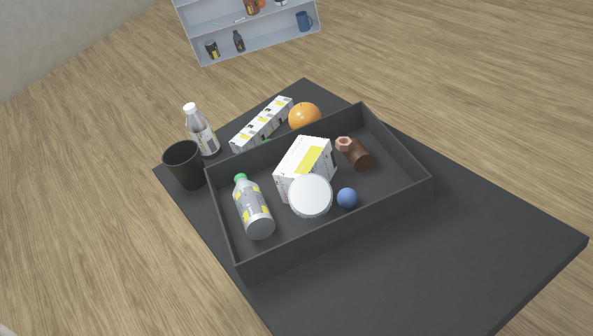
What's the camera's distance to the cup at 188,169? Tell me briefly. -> The cup at 188,169 lies at roughly 1033 mm from the camera.
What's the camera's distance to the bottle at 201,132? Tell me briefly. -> The bottle at 201,132 lies at roughly 1103 mm from the camera.
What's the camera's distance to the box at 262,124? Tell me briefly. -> The box at 262,124 lies at roughly 1151 mm from the camera.
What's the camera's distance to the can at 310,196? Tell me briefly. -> The can at 310,196 lies at roughly 844 mm from the camera.
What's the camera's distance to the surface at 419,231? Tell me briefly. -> The surface at 419,231 lies at roughly 850 mm from the camera.
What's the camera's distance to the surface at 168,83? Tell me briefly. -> The surface at 168,83 lies at roughly 2837 mm from the camera.
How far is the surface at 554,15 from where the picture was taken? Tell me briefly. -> The surface at 554,15 has a depth from the camera of 2355 mm.
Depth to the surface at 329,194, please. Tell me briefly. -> The distance between the lens and the surface at 329,194 is 843 mm.
